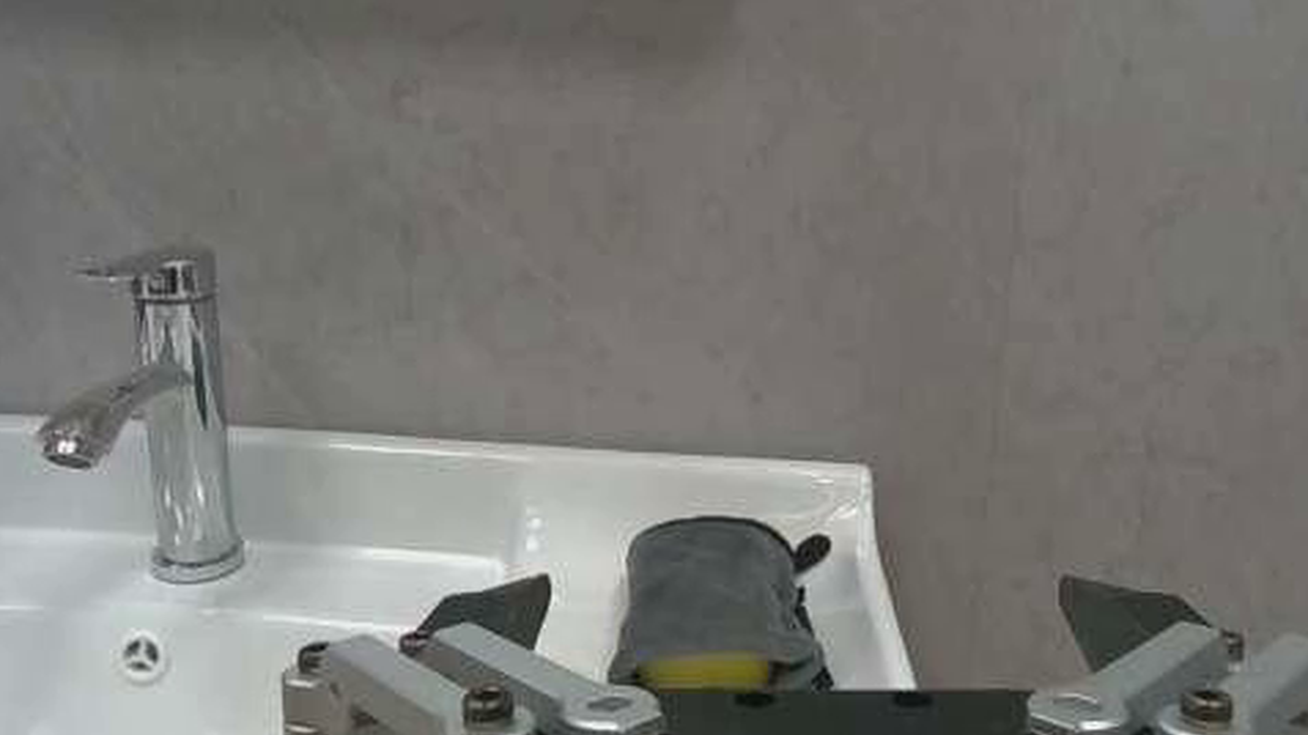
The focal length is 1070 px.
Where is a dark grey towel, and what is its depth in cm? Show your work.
Position in the image: (711, 596)
Endpoints: (625, 605), (803, 602)
Size in the image = sqrt((803 - 625)**2 + (605 - 602)**2) = 178 px
Real size ~ 9.3 cm
Distance = focal length * real size / size in the image = 1070 * 9.3 / 178 = 55.9 cm
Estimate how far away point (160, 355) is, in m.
0.59
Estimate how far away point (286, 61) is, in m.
0.65
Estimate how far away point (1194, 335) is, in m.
0.70
